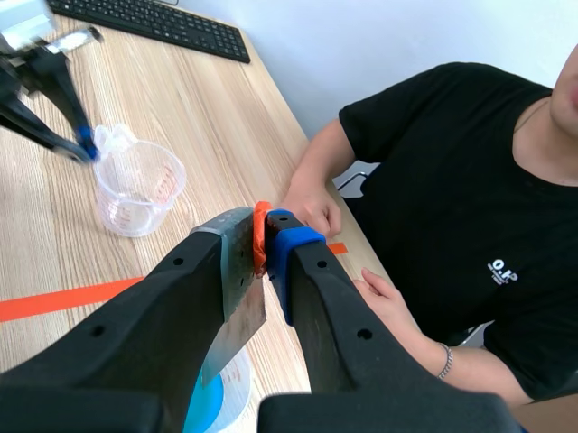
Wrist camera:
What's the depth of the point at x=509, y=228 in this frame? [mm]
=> 508mm
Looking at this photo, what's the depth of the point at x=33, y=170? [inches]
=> 16.2in
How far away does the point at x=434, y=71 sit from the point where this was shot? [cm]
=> 61.0cm
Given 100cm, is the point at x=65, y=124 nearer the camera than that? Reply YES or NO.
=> YES
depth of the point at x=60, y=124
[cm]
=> 46.7cm
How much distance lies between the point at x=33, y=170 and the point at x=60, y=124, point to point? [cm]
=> 8.9cm
